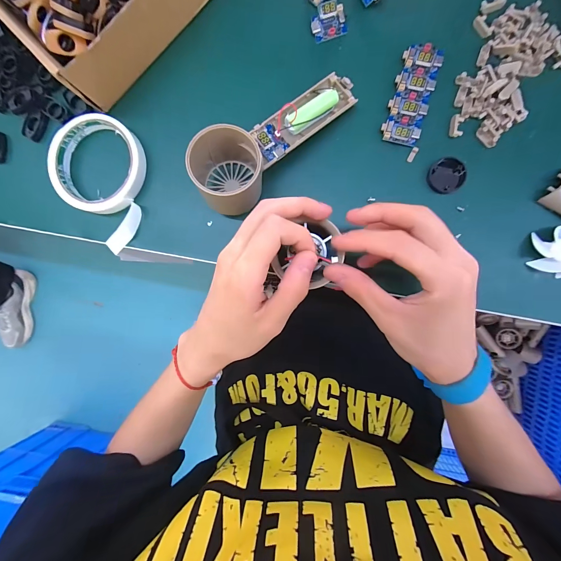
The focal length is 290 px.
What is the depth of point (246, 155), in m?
0.21
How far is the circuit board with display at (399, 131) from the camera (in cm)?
25.1
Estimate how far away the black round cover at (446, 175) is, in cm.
25.2
